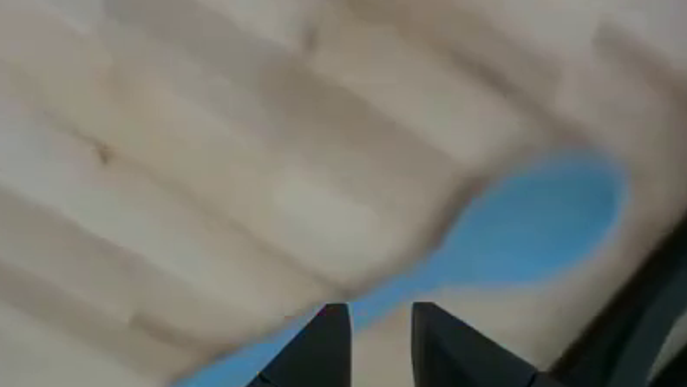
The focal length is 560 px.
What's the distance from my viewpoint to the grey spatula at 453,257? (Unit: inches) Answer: The depth is 11.0 inches.
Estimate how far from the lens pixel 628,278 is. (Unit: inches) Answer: About 11.5 inches.
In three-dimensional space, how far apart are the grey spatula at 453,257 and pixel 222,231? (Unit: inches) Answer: Straight line: 4.7 inches.
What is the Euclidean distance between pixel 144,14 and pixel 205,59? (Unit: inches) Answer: About 1.3 inches.
